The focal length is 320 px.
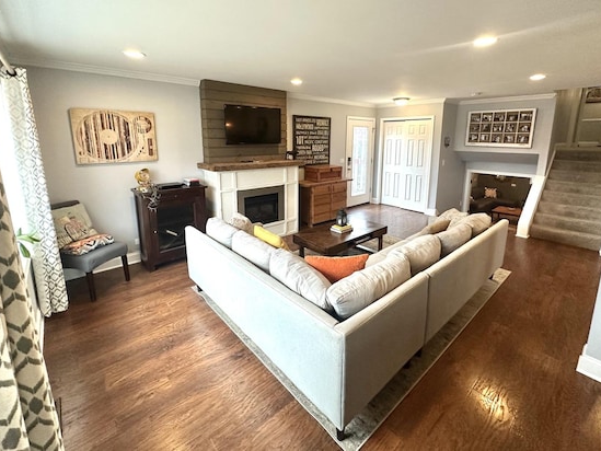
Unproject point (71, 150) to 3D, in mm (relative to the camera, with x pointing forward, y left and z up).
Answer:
(3635, 2511, 825)

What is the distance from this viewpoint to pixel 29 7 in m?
2.01

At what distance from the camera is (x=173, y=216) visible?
13.5 feet

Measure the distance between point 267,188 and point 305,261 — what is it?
9.31 ft

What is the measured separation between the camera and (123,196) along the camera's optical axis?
4.06m

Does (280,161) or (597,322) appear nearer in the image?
(597,322)

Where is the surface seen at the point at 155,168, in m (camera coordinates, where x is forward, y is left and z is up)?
(4.24, 1.87, 0.75)

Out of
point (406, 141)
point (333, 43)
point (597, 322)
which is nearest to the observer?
point (597, 322)

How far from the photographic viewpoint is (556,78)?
3.68m

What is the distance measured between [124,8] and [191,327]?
2.32 m

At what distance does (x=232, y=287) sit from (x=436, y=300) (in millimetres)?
1507

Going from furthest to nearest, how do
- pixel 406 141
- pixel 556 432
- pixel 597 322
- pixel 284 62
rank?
pixel 406 141 → pixel 284 62 → pixel 597 322 → pixel 556 432

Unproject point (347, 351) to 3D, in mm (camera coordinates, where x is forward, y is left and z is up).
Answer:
(1532, -231, -614)

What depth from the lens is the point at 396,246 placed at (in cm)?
259

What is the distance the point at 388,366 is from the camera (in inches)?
73.2

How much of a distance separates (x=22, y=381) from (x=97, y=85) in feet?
12.4

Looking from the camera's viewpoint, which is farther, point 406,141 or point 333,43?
point 406,141

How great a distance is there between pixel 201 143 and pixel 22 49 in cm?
199

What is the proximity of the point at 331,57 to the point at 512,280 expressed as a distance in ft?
10.2

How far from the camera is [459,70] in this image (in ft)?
11.2

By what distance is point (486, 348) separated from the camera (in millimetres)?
2393

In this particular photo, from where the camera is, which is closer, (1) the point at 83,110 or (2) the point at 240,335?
(2) the point at 240,335

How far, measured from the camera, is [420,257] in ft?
7.40
